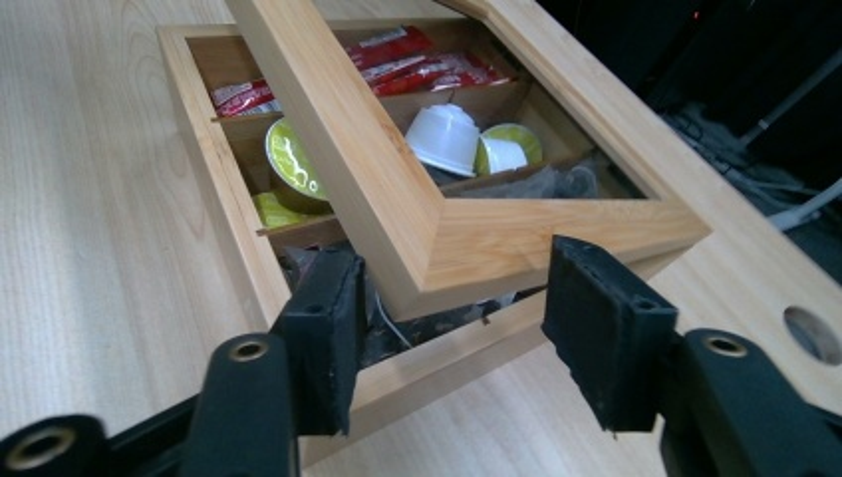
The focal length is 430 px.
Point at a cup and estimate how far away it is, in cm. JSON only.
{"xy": [443, 134], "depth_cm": 24.6}
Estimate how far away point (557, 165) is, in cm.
25.3
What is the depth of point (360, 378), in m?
0.150
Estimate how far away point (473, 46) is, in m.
0.334
